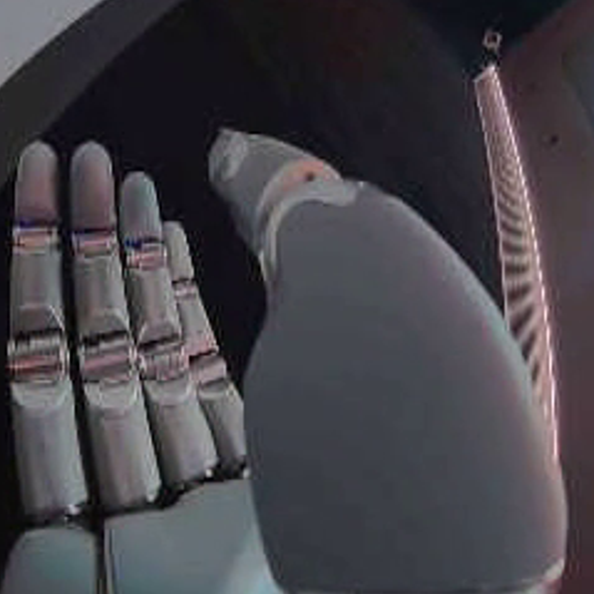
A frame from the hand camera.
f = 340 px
Question: The spot at (16, 140) vs the spot at (473, 75), which is nearer the lens?
Answer: The spot at (16, 140).

Question: How far are the spot at (520, 175) and the spot at (535, 182) from each other?
Answer: 0.13 meters.

Question: Find the distance between the spot at (473, 75) and the spot at (16, 140).
Answer: 3.31 meters.

Question: What's the depth of the spot at (535, 182) in this frame?
Answer: 1.73 meters.

Question: If you measured from the camera, would the spot at (520, 175) or the spot at (70, 1) be closer?
Answer: The spot at (70, 1).

Question: Find the depth of the spot at (505, 160).
Answer: 1.94 meters.

Question: Estimate how far the spot at (70, 1) lies from the spot at (505, 160) in the physical scene.
Answer: 2.44 meters.

